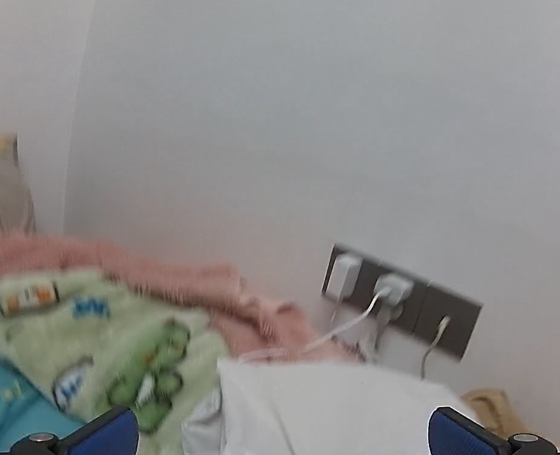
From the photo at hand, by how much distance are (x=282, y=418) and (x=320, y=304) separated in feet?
1.20

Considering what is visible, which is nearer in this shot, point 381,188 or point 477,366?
point 477,366

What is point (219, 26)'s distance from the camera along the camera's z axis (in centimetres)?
86.7

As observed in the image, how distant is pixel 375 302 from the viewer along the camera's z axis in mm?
665

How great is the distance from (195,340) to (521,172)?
1.600 ft

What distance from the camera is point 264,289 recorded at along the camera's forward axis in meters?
0.83

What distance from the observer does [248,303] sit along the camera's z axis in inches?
23.67

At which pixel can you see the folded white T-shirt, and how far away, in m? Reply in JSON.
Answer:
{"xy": [317, 450], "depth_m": 0.353}

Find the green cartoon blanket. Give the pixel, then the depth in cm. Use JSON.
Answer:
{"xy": [111, 359], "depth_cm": 55.5}

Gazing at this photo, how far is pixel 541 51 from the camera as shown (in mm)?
509

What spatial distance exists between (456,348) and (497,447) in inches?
22.37

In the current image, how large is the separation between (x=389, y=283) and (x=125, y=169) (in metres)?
0.74

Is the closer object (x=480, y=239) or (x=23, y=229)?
(x=480, y=239)

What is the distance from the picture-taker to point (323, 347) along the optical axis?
1.851 feet

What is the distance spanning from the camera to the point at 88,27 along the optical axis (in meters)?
1.20

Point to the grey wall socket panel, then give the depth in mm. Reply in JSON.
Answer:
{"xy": [402, 301], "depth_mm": 646}

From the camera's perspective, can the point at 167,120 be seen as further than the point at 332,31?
Yes

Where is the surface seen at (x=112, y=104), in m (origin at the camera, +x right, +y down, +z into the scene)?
(-0.441, -0.340, 1.123)

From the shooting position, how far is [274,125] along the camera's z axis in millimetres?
794

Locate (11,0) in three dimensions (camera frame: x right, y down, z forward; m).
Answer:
(-0.735, -0.671, 0.984)
